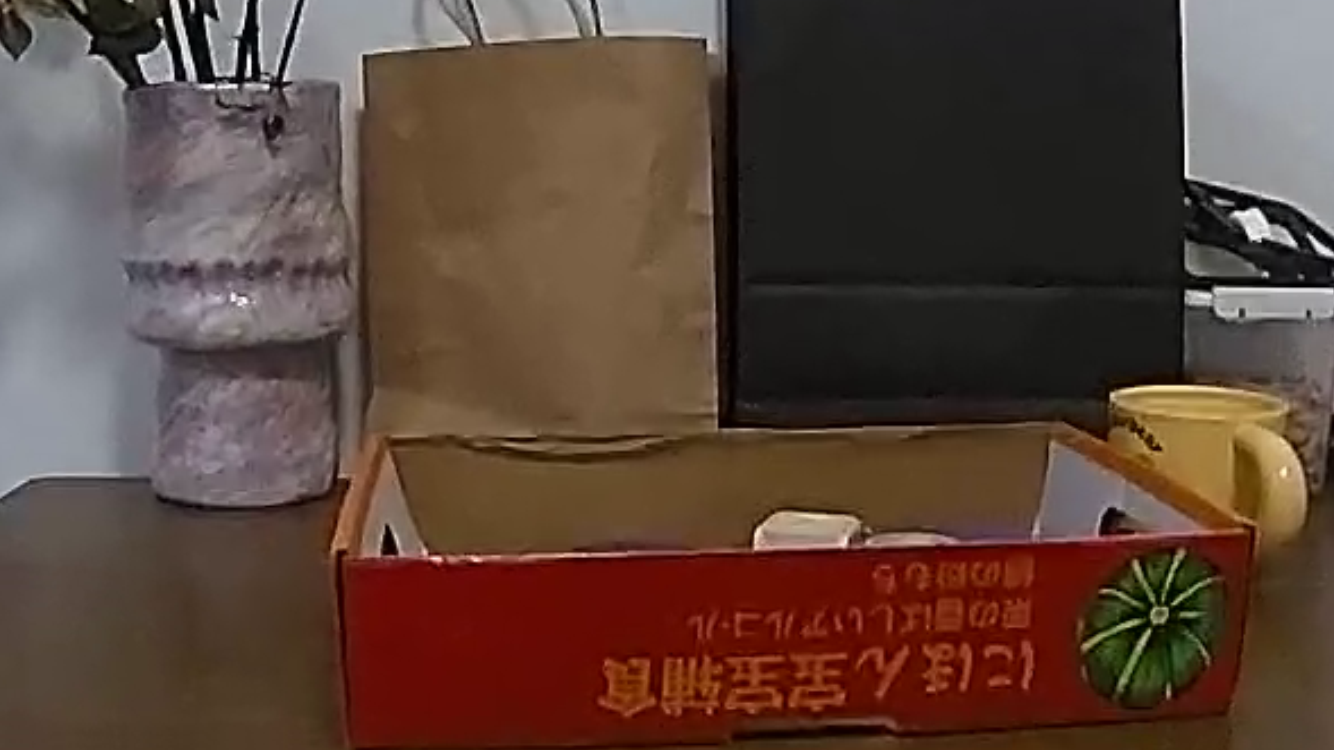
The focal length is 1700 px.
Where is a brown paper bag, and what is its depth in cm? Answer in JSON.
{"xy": [531, 182], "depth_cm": 96.6}
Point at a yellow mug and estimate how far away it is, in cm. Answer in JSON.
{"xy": [1210, 438], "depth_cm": 76.9}
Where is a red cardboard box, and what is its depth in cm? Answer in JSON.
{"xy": [519, 592], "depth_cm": 56.0}
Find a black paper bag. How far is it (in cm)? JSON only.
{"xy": [947, 234], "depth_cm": 89.9}
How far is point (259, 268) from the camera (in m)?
0.93
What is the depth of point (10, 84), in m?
1.05
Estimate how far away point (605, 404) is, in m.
0.95
